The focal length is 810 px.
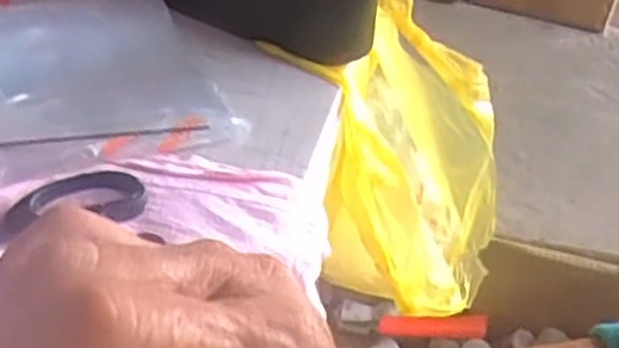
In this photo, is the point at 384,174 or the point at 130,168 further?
the point at 384,174

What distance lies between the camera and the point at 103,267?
0.17m

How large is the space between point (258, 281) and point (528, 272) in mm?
770

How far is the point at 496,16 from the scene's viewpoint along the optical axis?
202.8cm

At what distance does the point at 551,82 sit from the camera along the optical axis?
1844mm

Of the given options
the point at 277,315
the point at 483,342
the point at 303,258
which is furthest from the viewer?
the point at 483,342

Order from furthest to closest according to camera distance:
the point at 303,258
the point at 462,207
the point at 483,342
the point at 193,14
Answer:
1. the point at 483,342
2. the point at 462,207
3. the point at 193,14
4. the point at 303,258

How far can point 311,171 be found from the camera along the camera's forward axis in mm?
420

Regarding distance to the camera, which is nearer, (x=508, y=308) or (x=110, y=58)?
(x=110, y=58)

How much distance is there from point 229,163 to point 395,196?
5.08 inches

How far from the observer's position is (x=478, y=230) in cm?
55.5

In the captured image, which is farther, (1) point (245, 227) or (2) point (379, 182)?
(2) point (379, 182)

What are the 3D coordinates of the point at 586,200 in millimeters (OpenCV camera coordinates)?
(529, 51, 1540)

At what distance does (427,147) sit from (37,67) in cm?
27.1

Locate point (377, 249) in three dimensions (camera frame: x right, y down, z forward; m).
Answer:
(0.038, 0.042, 0.452)

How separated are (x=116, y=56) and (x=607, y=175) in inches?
52.45

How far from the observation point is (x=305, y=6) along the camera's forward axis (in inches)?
19.18

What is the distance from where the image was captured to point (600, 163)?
1620mm

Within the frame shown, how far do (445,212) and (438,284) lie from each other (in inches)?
3.78

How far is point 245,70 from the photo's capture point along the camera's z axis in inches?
19.22

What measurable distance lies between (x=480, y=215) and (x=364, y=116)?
12.7 centimetres

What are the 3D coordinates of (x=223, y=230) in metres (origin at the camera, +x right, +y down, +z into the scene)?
(-0.039, 0.026, 0.369)

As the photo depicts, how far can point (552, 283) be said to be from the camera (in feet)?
2.98
